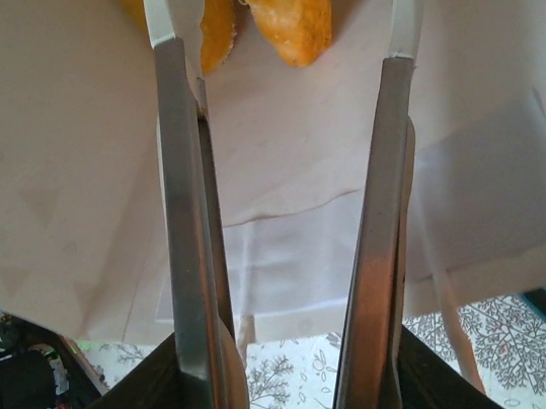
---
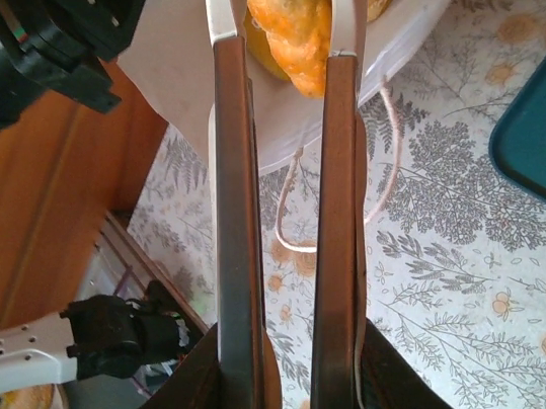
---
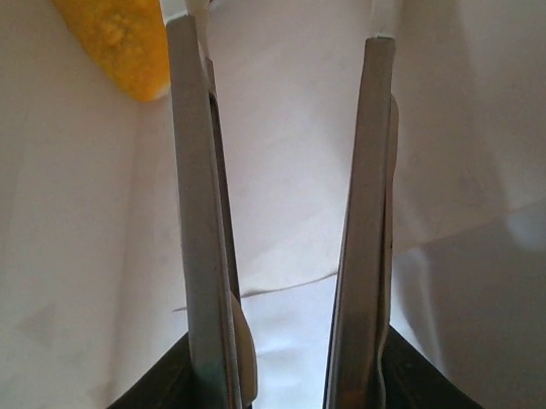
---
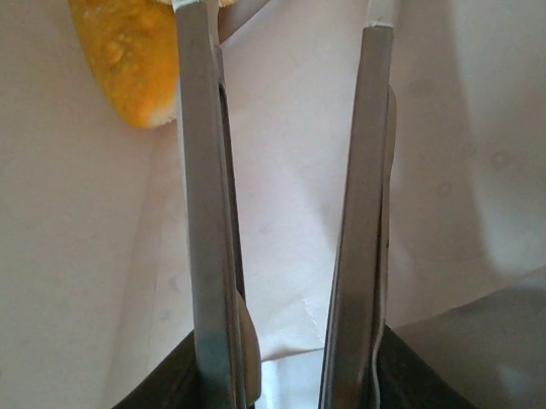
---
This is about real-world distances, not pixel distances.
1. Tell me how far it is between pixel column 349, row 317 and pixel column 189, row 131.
Approx. 5.7 centimetres
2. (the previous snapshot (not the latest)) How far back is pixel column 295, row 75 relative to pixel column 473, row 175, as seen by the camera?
Approx. 4.0 centimetres
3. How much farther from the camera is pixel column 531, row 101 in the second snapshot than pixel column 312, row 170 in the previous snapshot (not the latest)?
8.7 centimetres
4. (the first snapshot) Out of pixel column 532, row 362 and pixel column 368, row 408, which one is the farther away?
Pixel column 532, row 362
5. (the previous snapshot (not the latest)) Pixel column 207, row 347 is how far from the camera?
Approx. 7.2 centimetres
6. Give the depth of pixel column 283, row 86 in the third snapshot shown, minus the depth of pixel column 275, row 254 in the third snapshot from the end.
-24.4 centimetres
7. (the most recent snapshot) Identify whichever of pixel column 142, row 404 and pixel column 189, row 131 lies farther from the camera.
Pixel column 189, row 131
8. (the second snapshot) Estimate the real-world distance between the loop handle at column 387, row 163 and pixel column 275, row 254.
Approx. 16.8 centimetres
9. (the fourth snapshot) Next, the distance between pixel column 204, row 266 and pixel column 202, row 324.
Approx. 1.2 centimetres
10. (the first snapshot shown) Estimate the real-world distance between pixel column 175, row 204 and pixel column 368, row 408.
Approx. 5.3 centimetres
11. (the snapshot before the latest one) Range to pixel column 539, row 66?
Approx. 15.8 centimetres
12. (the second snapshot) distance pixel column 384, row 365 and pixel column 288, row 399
Approx. 39.6 centimetres
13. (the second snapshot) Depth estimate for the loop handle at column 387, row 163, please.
Approx. 38.6 centimetres
